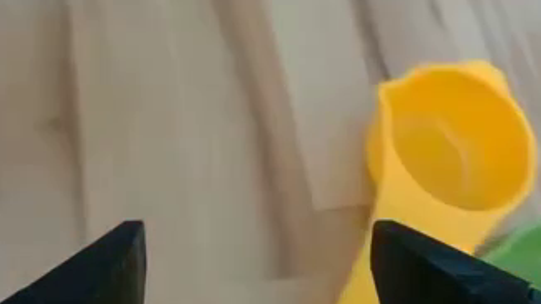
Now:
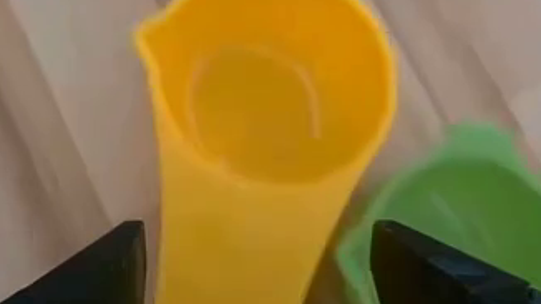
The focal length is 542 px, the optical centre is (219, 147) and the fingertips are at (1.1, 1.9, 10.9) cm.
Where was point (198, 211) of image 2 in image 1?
[402, 206]
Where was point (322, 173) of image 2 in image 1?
[476, 209]
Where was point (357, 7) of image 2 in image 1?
[516, 111]
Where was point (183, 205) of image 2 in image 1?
[394, 199]
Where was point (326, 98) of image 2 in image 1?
[478, 170]
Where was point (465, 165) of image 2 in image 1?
out of view
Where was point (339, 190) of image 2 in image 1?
[484, 223]
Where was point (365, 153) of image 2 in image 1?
[507, 204]
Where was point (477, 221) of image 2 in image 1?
out of view
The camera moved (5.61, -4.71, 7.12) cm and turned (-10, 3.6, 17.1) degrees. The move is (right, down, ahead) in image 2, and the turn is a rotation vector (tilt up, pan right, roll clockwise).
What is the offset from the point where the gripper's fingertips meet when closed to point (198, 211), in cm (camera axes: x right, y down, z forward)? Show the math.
Match in image 1: (402, 206)
Lens distortion: small
Without the rotation = (402, 206) rotated by (10, -3.6, -17.1) degrees = (361, 62)
Parallax in x = 361 - 198 = 163 px
Pixels from centre = 361 - 219 = 142 px
Depth = (focal length * move right - pixels from centre * move ahead) / parallax = (542 * 5.61 - 142 * 7.12) / 163 = (3040.62 - 1011.04) / 163 = 2029.58 / 163 = 12.5 cm
Right of the camera = (x - centre x) * depth / focal length = (198 - 219) * 12.5 / 542 = -0.5 cm
Down from the camera = (y - centre y) * depth / focal length = (211 - 147) * 12.5 / 542 = 1.5 cm
From the fingertips = (right, down, depth) - fingertips = (-0.5, 1.5, 12.5) - (1.1, 1.9, 10.9) = (-1.6, -0.4, 1.6) cm
Between the fingers? no
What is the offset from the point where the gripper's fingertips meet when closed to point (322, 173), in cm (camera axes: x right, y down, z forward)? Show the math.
Match in image 1: (476, 209)
Lens distortion: small
Without the rotation = (476, 209) rotated by (10, -3.6, -17.1) degrees = (430, 43)
Parallax in y = 43 - 173 = -130 px
Pixels from centre = 43 - 147 = -104 px
Depth = (focal length * move down - pixels from centre * move ahead) / parallax = (542 * (-4.71) - (-104) * 7.12) / (-130) = (-2552.82 - (-740.48)) / (-130) = -1812.34 / (-130) = 13.9 cm
Right of the camera = (x - centre x) * depth / focal length = (322 - 219) * 13.9 / 542 = 2.6 cm
Down from the camera = (y - centre y) * depth / focal length = (173 - 147) * 13.9 / 542 = 0.7 cm
From the fingertips = (right, down, depth) - fingertips = (2.6, 0.7, 13.9) - (1.1, 1.9, 10.9) = (1.5, -1.2, 3.0) cm
Between the fingers? no
